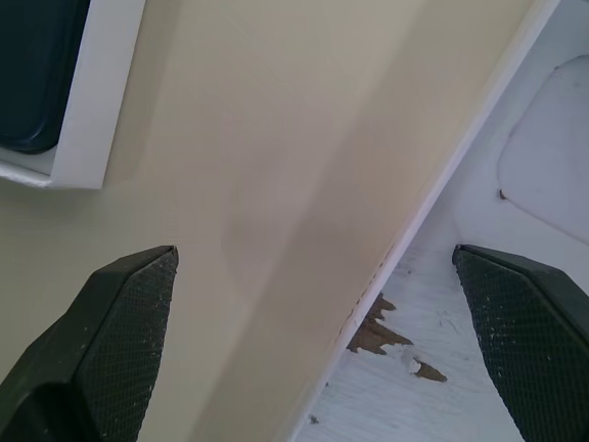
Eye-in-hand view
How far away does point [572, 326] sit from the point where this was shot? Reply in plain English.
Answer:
Approximately 65 millimeters.
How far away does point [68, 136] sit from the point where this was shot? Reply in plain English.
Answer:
Approximately 102 millimeters.
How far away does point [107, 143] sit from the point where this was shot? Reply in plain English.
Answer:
Approximately 120 millimeters.
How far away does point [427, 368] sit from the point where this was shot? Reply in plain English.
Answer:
Approximately 113 millimeters.
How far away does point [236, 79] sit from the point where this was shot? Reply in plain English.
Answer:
Approximately 118 millimeters.
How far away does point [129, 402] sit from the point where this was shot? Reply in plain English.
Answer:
Approximately 68 millimeters.
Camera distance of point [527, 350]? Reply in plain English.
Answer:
Estimated at 74 millimeters.
